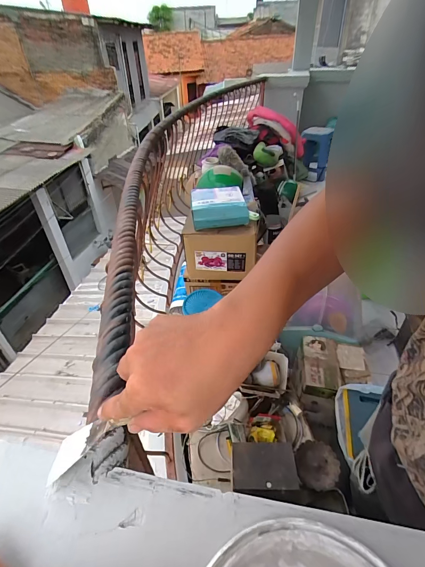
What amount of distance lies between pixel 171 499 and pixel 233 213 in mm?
938

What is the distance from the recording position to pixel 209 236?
1136mm

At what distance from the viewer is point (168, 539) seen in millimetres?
249

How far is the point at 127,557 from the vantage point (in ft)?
0.79

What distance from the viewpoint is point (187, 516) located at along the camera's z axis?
0.26 m

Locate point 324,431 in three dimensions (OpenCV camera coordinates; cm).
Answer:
(44.1, 58.6, 120.1)

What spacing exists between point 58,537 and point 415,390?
36.0cm

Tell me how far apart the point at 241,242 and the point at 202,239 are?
14.8 centimetres

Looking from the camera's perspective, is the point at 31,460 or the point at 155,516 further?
the point at 31,460

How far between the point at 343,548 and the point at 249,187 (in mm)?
1976

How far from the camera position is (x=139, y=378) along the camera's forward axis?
0.668 feet

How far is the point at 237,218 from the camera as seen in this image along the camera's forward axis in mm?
1092

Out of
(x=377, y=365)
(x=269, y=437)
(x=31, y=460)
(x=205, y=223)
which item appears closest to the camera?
(x=31, y=460)

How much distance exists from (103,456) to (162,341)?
0.566 feet

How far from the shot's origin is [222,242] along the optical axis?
1139 mm

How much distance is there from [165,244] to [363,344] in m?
1.35

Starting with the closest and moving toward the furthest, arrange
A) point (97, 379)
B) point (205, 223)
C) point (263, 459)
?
point (97, 379) < point (263, 459) < point (205, 223)

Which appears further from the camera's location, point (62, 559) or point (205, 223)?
point (205, 223)

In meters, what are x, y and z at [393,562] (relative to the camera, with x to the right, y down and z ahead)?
(0.136, 0.210, 0.229)

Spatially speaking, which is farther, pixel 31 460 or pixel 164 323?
pixel 31 460

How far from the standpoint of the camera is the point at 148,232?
1799 millimetres

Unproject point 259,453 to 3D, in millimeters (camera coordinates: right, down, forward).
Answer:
(107, 387, 691)

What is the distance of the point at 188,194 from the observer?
2342 millimetres
